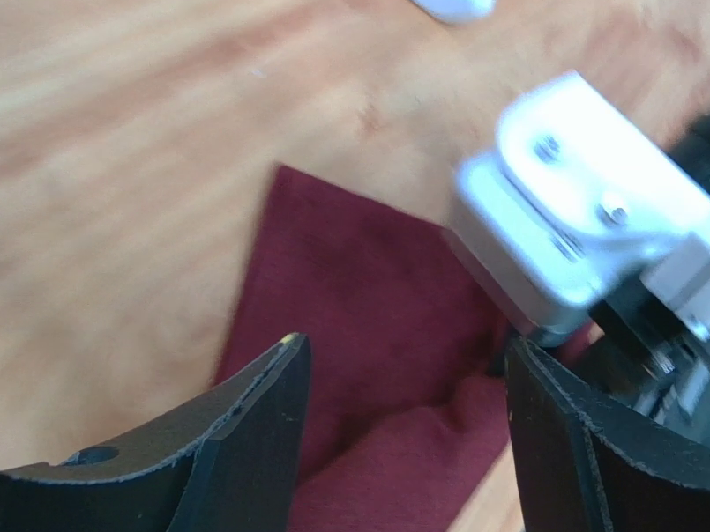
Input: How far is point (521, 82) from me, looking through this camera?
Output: 0.363 m
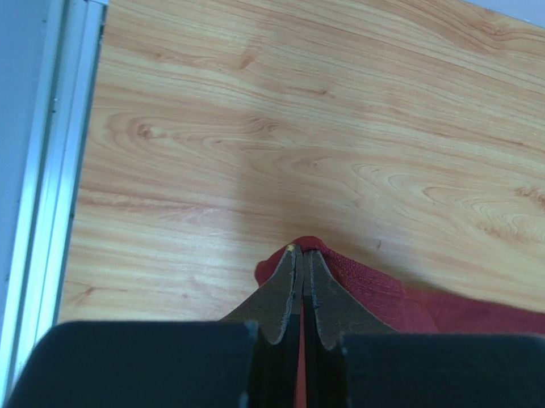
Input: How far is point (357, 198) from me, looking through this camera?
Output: 0.283 m
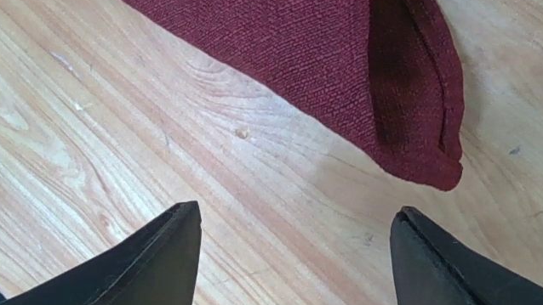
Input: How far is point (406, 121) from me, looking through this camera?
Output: 0.165 m
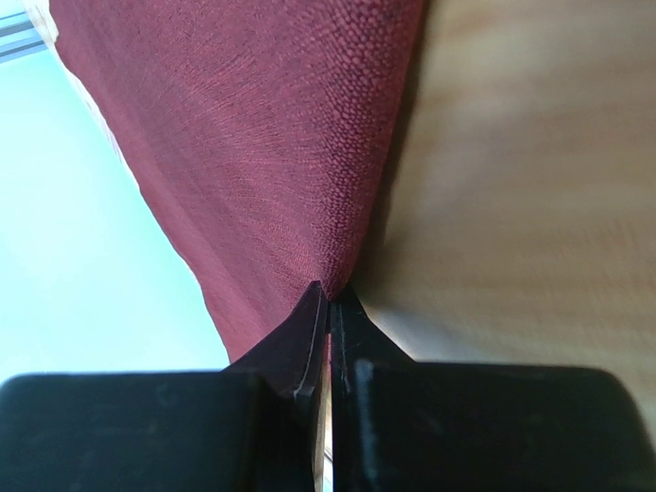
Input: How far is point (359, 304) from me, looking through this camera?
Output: 0.123 m
